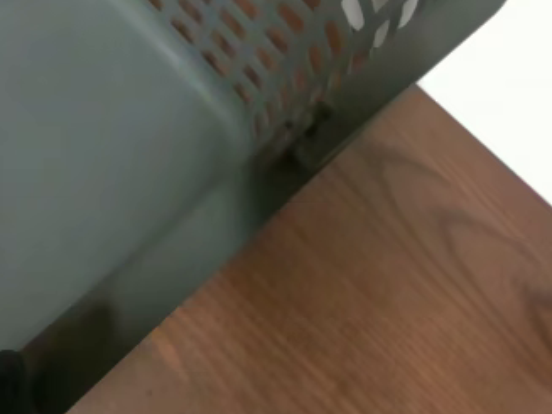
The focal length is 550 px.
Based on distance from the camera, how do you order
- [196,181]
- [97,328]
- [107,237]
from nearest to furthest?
[97,328] < [107,237] < [196,181]

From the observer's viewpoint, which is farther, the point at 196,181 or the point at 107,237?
the point at 196,181

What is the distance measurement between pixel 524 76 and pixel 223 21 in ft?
0.893

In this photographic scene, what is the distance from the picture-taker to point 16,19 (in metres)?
0.384

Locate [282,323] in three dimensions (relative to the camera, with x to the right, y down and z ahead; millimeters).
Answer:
(6, 91, 432)

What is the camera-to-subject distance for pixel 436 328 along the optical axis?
0.470m

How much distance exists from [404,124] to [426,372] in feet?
0.756

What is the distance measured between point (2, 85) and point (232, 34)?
0.158m

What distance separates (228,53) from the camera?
392 mm

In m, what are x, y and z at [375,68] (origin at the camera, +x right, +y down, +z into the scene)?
(0.033, -0.046, 0.180)

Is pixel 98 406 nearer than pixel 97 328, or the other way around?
pixel 97 328

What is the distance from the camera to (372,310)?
0.457 meters

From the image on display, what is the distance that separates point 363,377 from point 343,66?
25.6 cm

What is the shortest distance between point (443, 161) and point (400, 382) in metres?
0.214

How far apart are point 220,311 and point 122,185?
0.395ft

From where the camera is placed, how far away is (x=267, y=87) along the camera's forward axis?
1.265 feet

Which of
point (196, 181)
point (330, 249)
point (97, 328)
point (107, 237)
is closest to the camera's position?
point (97, 328)

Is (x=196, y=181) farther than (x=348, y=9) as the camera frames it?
Yes

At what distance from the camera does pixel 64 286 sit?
354mm

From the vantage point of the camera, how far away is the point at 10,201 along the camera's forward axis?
0.355m

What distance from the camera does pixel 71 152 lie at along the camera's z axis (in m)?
0.376

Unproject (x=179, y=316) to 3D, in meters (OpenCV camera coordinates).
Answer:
(-0.071, 0.081, 0.409)

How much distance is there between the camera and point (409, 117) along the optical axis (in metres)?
0.534
